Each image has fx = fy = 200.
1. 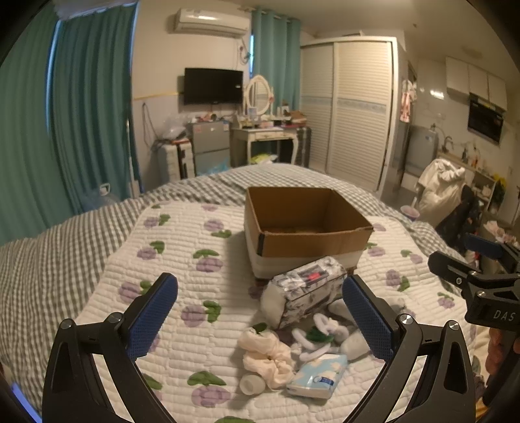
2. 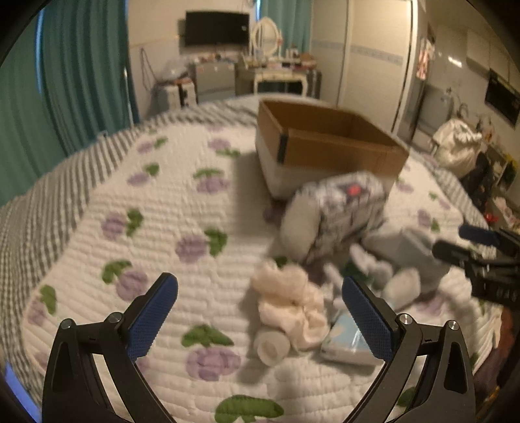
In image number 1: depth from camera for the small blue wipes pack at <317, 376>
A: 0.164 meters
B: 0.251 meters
A
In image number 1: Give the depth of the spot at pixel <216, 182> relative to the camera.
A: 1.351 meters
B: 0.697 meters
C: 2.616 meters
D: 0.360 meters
B
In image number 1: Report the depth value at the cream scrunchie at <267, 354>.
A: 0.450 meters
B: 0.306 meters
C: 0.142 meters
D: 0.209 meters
D
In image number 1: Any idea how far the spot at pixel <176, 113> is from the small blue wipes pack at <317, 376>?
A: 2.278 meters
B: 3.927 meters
A
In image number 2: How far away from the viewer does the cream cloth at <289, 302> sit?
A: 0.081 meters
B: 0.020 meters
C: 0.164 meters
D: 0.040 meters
C
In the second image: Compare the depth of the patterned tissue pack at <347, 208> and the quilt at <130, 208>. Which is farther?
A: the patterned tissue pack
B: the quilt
B
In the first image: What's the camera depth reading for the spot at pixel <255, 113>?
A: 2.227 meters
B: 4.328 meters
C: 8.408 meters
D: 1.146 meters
A
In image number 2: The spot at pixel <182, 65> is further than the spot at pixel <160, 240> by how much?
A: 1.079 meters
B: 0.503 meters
A
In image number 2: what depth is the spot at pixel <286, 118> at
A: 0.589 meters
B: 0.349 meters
B
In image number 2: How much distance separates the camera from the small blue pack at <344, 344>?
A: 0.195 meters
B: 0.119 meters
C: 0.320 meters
B
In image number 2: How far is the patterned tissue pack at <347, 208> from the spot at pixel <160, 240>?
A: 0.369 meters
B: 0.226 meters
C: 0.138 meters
B
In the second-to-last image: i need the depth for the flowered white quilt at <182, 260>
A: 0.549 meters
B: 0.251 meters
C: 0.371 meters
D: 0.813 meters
C
